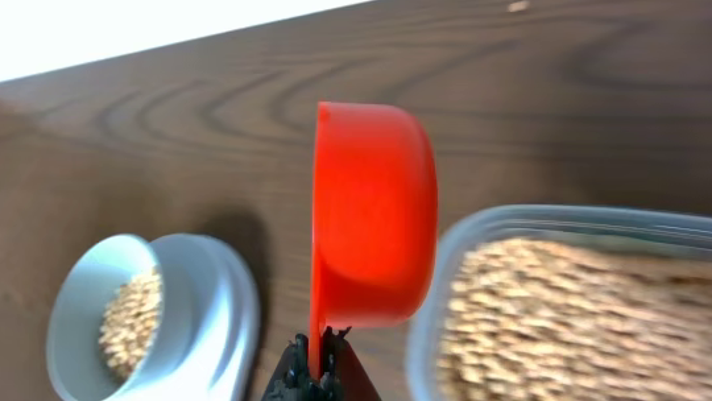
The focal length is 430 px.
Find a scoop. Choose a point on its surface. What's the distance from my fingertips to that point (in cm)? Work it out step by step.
Where the fingertips would meet: pixel (304, 382), depth ~ 9.5 cm
Scoop: pixel (376, 194), depth ~ 9.1 cm
Ahead = object depth - fingertip depth = 9.1 - 9.5 = -0.4 cm
Right of the fingertips ~ 1.5 cm
Down from the fingertips ~ -4.1 cm
Total distance = sqrt(ahead**2 + right**2 + down**2) = sqrt((-0.4)**2 + 1.5**2 + (-4.1)**2) = 4.4 cm
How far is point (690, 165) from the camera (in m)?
0.229
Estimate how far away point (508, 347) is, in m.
0.201
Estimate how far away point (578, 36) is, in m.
0.282
